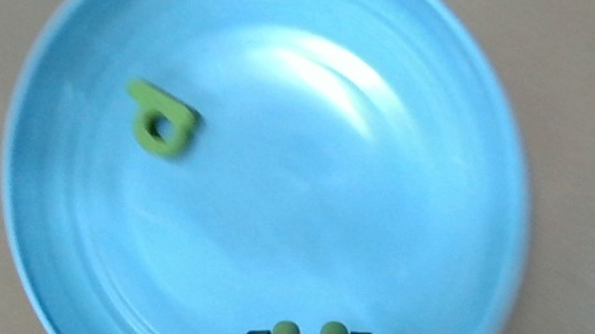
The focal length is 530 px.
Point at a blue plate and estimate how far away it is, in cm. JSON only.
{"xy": [347, 184], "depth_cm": 20.4}
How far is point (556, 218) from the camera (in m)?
0.197
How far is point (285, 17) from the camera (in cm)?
19.9
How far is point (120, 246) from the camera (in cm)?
22.4
